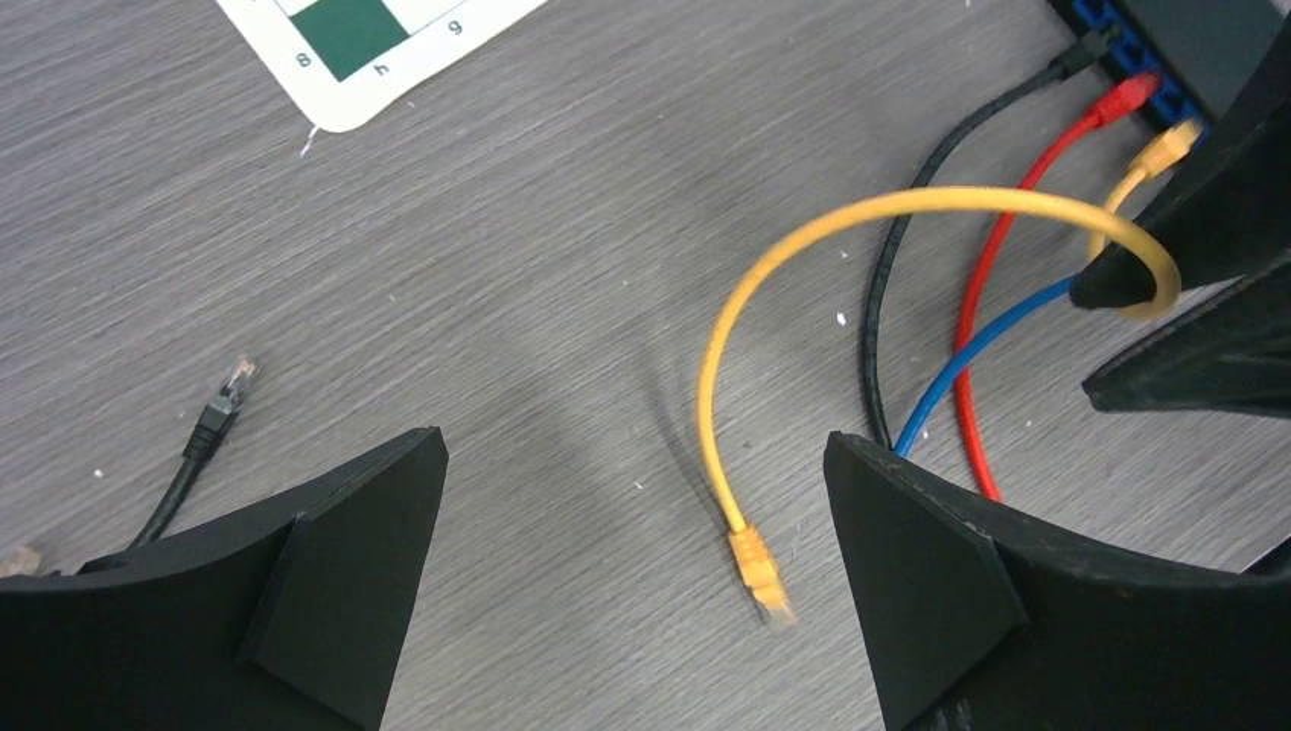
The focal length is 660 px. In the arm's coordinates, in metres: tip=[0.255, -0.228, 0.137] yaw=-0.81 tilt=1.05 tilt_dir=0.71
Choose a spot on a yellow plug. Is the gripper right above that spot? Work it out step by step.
Yellow plug: at (760, 571)
Where the gripper would land: (607, 464)
Offset right in the image ≈ 0.061 m
Offset up in the image ≈ -0.043 m
Image right, in the arm's axes = (cos(yaw), sin(yaw)) = (cos(-0.81), sin(-0.81)) = (0.689, -0.724)
Image up, in the arm's axes = (-sin(yaw), cos(yaw)) = (0.724, 0.689)
Move = offset right * image right + offset up * image up = 0.061 * (0.689, -0.724) + (-0.043) * (0.724, 0.689) = (0.011, -0.074) m
New position = tip + move = (0.255, -0.228) + (0.011, -0.074) = (0.266, -0.302) m
Length of the move = sqrt(0.011^2 + (-0.074)^2) = 0.075 m
Lined up (within 0.02 m)? 0.075 >= 0.02, so no
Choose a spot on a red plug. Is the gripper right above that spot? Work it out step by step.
Red plug: at (1131, 92)
Where the gripper would land: (607, 464)
Offset right in the image ≈ 0.238 m
Offset up in the image ≈ 0.171 m
Image right, in the arm's axes = (cos(yaw), sin(yaw)) = (cos(-0.81), sin(-0.81)) = (0.689, -0.724)
Image up, in the arm's axes = (-sin(yaw), cos(yaw)) = (0.724, 0.689)
Move = offset right * image right + offset up * image up = 0.238 * (0.689, -0.724) + 0.171 * (0.724, 0.689) = (0.288, -0.054) m
New position = tip + move = (0.255, -0.228) + (0.288, -0.054) = (0.543, -0.282) m
Length of the move = sqrt(0.288^2 + (-0.054)^2) = 0.293 m
Lined up (within 0.02 m)? 0.293 >= 0.02, so no
